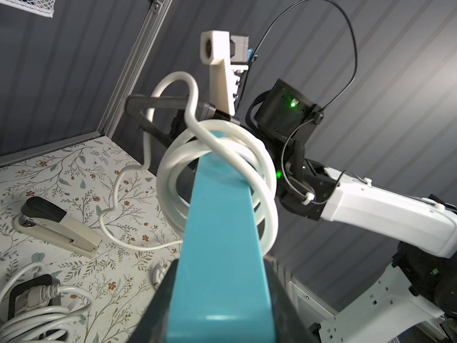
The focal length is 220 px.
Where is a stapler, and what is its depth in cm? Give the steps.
Location: (44, 221)
Opposite edges: (51, 243), (65, 211)
Apparent size = sqrt((65 - 51)^2 + (243 - 211)^2) = 35 px
Physical size: about 6.1 cm
Distance from the camera = focal length * physical size / apparent size = 220 * 6.1 / 35 = 38.3 cm
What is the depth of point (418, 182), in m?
0.585
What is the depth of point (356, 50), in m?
0.532
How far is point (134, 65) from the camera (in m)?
0.689
